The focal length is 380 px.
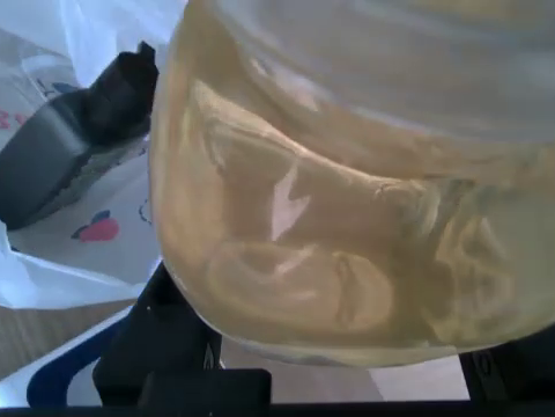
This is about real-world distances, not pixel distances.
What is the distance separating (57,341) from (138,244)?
80 mm

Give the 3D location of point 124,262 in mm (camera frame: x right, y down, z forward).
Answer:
(-107, 38, 270)

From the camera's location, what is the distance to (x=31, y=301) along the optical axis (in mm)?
212

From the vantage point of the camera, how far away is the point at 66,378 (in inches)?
7.82

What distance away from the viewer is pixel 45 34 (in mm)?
292

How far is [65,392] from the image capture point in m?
0.196

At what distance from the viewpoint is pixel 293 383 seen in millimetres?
332

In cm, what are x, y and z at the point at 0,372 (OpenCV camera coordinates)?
(-16.1, 9.5, 22.6)

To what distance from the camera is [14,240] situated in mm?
248

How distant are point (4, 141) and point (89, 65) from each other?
0.268 ft

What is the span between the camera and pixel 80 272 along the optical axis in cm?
22.0

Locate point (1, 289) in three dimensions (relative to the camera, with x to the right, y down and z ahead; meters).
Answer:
(-0.145, 0.042, 0.205)

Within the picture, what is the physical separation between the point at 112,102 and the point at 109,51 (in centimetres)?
10.7

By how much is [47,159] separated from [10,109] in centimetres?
11.2

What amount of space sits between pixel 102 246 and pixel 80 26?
0.167 meters

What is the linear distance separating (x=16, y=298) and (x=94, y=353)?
5.1cm

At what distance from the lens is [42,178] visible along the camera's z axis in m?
0.225

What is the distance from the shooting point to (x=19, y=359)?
0.232 m
